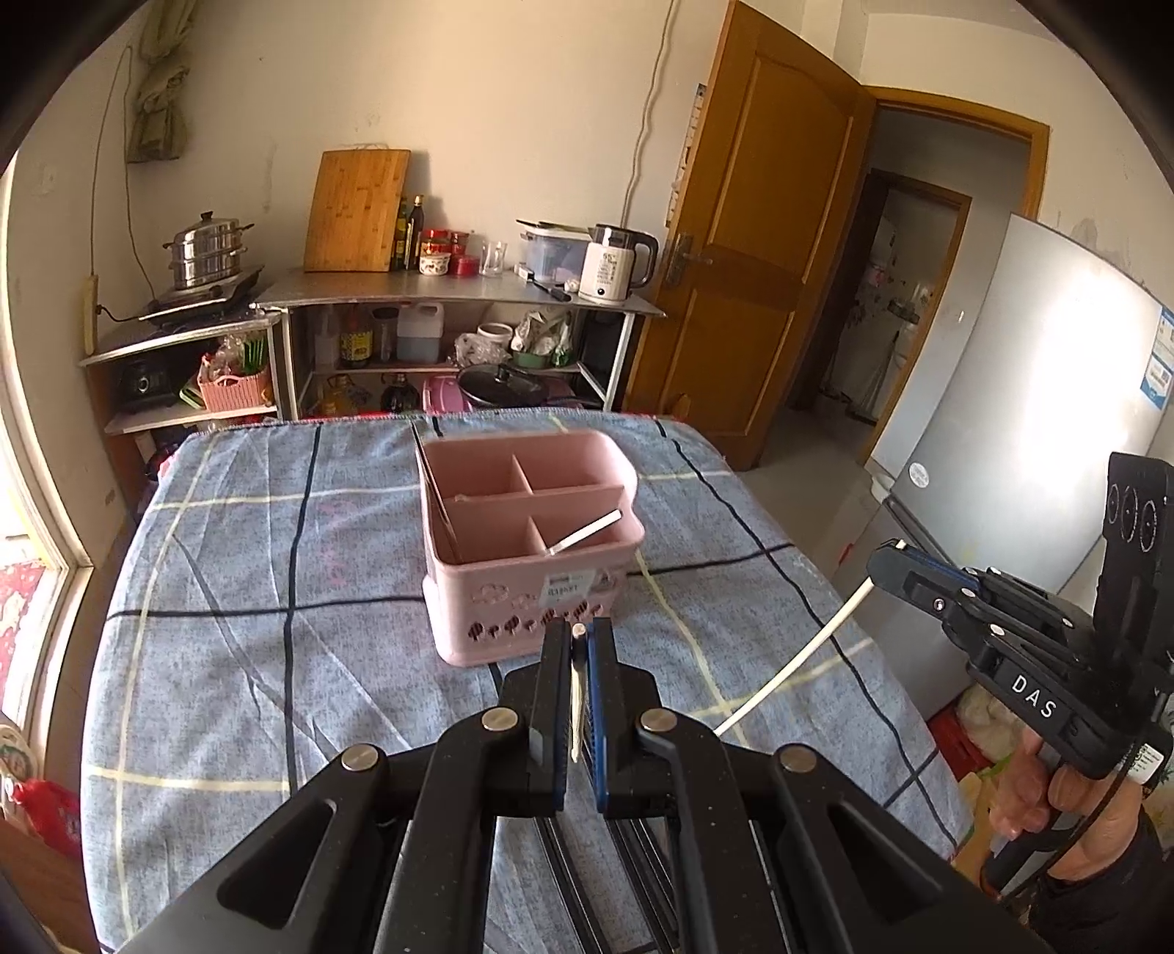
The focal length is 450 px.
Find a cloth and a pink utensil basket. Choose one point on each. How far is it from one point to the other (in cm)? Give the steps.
Cloth: at (275, 538), depth ≈ 36.7 cm
Pink utensil basket: at (486, 478), depth ≈ 33.4 cm
Offset across the image ≈ 23.3 cm
Depth offset = 36.7 - 33.4 = 3.3 cm
Straight-line distance = √(offset across the image² + depth offset²) = √(23.3² + 3.3²) = 23.5 cm
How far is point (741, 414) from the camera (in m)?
1.862
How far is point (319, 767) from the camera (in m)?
0.230
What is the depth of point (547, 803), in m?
0.066
